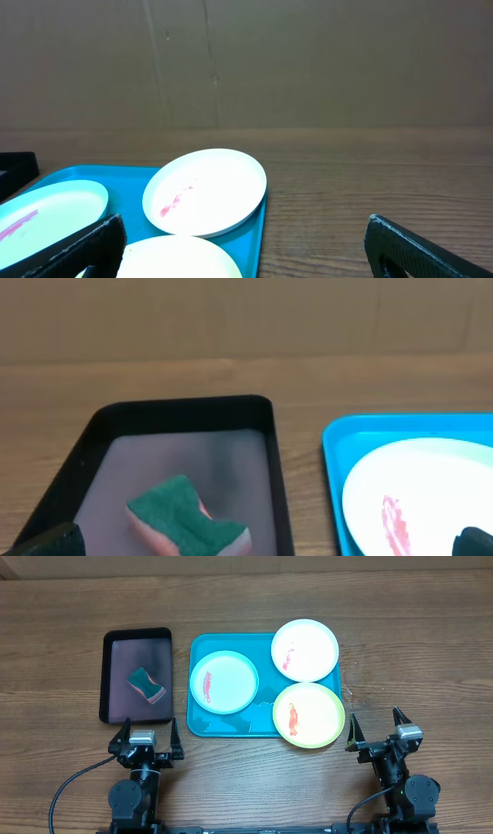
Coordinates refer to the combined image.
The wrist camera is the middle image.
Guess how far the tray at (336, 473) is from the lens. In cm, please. 35.9cm, roughly.
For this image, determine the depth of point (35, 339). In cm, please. Depth: 62.7cm.
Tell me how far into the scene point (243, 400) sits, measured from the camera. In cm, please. 40.7cm from the camera.
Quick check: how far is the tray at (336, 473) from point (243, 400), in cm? I'd say 12.3cm.
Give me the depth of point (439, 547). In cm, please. Point (439, 547) sits about 27.7cm away.
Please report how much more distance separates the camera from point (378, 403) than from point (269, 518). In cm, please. 14.6cm farther.
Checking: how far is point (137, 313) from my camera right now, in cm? I'd estimate 59.4cm.
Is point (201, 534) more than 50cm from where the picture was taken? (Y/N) N
